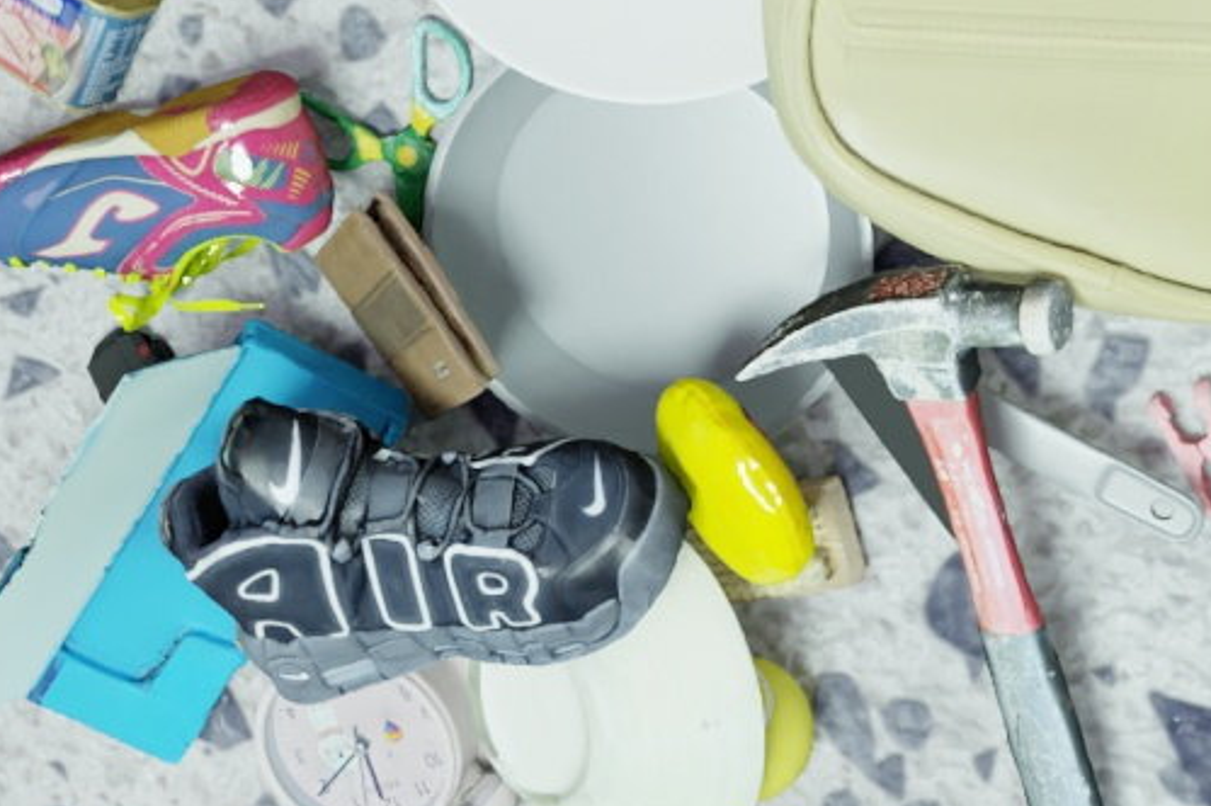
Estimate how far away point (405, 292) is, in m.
0.999
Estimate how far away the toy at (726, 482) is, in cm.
92.9
